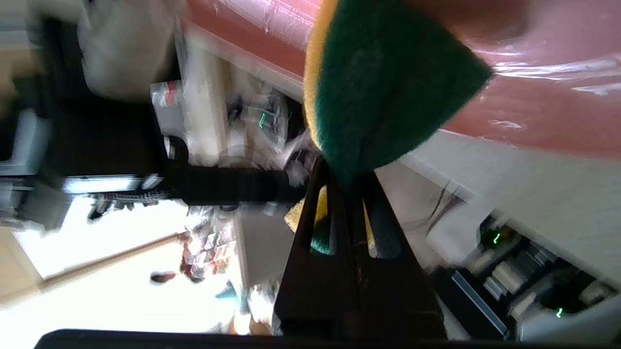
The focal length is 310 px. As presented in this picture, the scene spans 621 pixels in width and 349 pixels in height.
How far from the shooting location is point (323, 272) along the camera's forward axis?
0.276ft

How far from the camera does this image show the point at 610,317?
2.475 feet

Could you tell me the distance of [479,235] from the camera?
103.3 cm

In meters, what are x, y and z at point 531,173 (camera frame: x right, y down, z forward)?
(0.178, 0.000, 0.247)

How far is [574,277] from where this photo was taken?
94.9cm

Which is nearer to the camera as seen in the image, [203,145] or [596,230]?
[596,230]

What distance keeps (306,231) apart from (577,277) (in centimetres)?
121.2

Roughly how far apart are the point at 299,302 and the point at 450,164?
0.276 m

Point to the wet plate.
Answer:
[534,97]

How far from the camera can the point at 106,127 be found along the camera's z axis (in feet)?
0.665

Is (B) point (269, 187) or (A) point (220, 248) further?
(A) point (220, 248)

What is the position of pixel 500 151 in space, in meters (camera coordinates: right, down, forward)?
(0.163, -0.019, 0.264)

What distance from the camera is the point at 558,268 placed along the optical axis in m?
0.813

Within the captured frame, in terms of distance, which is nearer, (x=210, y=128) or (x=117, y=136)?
(x=117, y=136)

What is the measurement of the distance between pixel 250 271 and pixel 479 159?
5.244ft

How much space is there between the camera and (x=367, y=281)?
82mm

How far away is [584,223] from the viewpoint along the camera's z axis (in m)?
0.224

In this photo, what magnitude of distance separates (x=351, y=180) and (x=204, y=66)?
1.071 m
